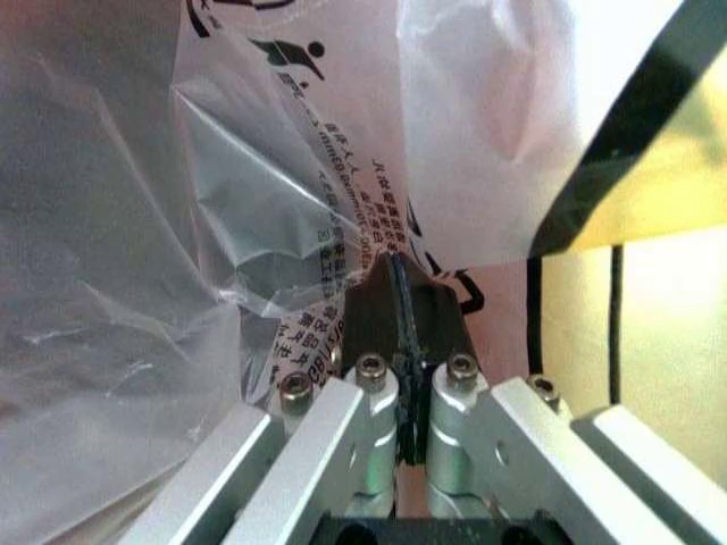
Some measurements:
is the spot at pixel <398, 328> behind the spot at pixel <514, 492> depth-wise
Answer yes or no.
=> yes
I need to know if the spot at pixel <541, 470> is closer than 4.2 cm to the camera. Answer yes or no.
=> no
The spot at pixel <493, 449> — depth, in cm? Leave out the unit.
=> 7.7
If I'm looking through this camera, how far away is the spot at pixel <574, 477>, in cm? Leave out the unit.
=> 6.0
Depth estimate for the spot at pixel <452, 446>, please. (Unit: cm) Leave out the unit.
=> 9.0
What's the as-the-crow-flies distance from the spot at pixel <452, 446> to the spot at pixel <574, 477>, in cm? Leave out the unit.
=> 3.3
What's the length of the vector from the spot at pixel <398, 328> to the spot at pixel <514, 492>, in cm? Leave out the unit.
=> 4.5
